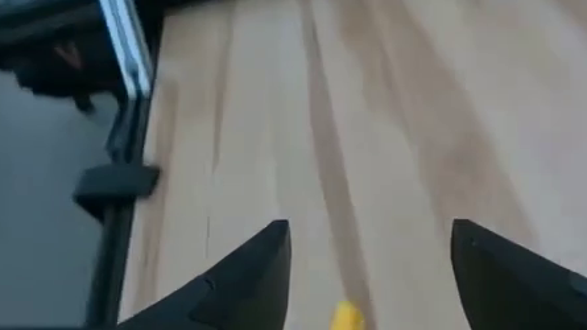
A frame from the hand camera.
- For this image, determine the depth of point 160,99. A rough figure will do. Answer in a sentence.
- The distance between the lens and point 160,99 is 14 inches.
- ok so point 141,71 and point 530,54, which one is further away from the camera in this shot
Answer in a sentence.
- Looking at point 141,71 and point 530,54, the one further back is point 141,71.
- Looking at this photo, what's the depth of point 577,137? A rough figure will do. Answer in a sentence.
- Relative to the camera, point 577,137 sits at a depth of 9 inches.
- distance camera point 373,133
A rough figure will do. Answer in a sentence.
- Measured from the camera, point 373,133 is 11 inches away.
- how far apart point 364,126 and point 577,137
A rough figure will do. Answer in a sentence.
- The distance of point 364,126 from point 577,137 is about 5 inches.
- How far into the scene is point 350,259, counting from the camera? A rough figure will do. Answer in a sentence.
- The distance between the camera and point 350,259 comes out to 9 inches.
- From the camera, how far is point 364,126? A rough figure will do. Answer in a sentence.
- Looking through the camera, point 364,126 is about 11 inches away.
